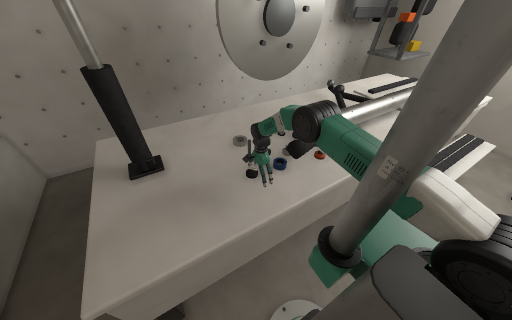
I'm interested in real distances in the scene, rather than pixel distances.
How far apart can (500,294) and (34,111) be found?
279.1cm

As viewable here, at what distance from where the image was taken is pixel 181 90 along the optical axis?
7.236 feet

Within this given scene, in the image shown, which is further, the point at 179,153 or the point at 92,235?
the point at 179,153

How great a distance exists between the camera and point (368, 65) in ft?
11.765

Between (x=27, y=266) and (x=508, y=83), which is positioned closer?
(x=27, y=266)

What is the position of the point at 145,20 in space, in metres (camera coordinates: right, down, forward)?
(-1.011, -1.276, 1.701)

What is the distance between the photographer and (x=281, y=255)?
58.33 inches

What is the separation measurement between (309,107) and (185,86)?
7.005ft

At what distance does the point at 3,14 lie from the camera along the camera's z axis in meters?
1.314

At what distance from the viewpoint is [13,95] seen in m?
1.557

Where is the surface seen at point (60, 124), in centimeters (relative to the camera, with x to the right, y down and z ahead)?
(-191.4, -34.8, 182.1)

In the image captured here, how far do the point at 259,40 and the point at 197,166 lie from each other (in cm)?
105.2

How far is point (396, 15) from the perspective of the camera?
298.8 cm

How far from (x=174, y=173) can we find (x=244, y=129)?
0.610 metres

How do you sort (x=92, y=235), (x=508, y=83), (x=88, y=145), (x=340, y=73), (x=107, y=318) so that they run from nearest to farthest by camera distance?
(x=92, y=235)
(x=107, y=318)
(x=88, y=145)
(x=508, y=83)
(x=340, y=73)

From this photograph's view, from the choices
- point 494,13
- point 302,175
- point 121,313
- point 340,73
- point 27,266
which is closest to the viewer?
point 494,13

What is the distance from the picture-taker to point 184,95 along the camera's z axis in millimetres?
2256

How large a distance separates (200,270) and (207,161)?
1.897ft

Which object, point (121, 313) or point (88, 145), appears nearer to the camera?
point (121, 313)

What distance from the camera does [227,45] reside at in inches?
51.44

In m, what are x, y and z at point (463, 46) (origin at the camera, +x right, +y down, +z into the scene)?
(0.164, -0.090, 0.147)

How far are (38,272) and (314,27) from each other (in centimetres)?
285.3

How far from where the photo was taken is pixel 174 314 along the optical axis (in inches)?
41.66
